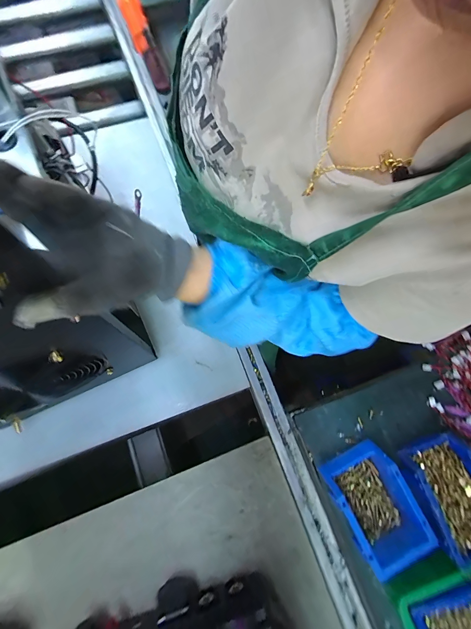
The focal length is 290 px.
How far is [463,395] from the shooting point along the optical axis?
0.550 meters

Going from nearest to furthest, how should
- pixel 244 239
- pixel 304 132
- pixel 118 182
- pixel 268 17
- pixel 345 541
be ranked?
1. pixel 268 17
2. pixel 304 132
3. pixel 244 239
4. pixel 345 541
5. pixel 118 182

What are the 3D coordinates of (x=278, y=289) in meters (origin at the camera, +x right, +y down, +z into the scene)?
(0.041, -0.024, 0.284)

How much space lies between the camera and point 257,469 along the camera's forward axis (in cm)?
54.7

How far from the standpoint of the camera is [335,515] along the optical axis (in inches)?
20.20

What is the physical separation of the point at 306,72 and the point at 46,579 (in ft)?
2.569

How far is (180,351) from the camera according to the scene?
59.5cm

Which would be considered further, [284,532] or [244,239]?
[284,532]

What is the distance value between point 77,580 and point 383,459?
565 mm

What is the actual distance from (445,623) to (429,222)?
61.9 cm

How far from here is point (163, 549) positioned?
50.2 cm

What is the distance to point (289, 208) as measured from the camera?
21.5 cm

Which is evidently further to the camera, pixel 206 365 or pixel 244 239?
pixel 206 365

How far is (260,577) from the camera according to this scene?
48.2 centimetres

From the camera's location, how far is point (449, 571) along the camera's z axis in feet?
1.493

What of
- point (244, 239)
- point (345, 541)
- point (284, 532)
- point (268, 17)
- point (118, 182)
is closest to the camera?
point (268, 17)

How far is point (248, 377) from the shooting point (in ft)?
1.917

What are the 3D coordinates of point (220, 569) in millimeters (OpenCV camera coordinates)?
(-24, 421, 486)

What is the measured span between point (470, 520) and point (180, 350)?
0.548 m

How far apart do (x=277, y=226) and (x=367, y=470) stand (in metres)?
0.481

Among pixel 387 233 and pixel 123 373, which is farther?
pixel 123 373

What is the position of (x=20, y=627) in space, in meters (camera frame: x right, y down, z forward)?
(-0.342, 0.497, 0.468)

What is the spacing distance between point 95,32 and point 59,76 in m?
0.214
